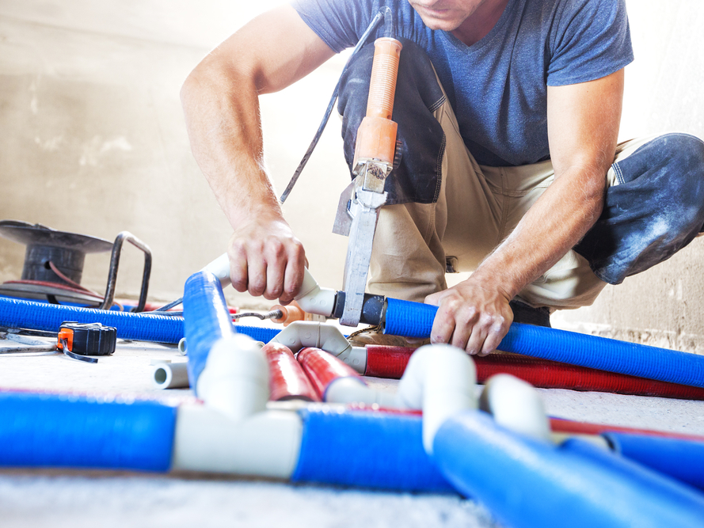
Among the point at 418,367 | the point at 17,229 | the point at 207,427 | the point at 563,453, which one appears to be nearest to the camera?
the point at 563,453

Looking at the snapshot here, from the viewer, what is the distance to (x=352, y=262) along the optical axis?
1017mm

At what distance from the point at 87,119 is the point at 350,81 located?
12.9 ft

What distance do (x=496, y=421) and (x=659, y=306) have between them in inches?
79.1

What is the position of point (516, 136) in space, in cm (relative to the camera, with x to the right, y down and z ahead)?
(50, -38, 152)

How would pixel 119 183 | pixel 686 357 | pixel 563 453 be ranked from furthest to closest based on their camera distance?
pixel 119 183
pixel 686 357
pixel 563 453

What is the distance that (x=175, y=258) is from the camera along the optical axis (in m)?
4.52

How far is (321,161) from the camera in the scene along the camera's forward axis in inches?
190

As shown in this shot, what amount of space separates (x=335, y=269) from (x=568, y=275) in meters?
3.31

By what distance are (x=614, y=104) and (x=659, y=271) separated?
111cm

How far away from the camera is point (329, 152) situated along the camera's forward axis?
16.0 feet

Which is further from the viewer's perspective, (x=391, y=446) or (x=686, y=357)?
(x=686, y=357)

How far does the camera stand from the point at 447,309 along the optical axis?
994 millimetres

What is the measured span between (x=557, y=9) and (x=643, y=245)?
0.66 metres

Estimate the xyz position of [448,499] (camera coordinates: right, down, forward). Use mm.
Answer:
(86, 208, 449)

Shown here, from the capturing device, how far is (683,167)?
123 cm

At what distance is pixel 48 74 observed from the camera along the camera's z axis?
4.54 m

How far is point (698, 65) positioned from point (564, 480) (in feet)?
7.19

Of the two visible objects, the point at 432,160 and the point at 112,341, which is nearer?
the point at 112,341

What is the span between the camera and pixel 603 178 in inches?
48.8

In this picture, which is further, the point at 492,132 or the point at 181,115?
the point at 181,115

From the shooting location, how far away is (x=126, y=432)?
395mm

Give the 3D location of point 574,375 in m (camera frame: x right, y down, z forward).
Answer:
(0.50, 0.25, 1.13)
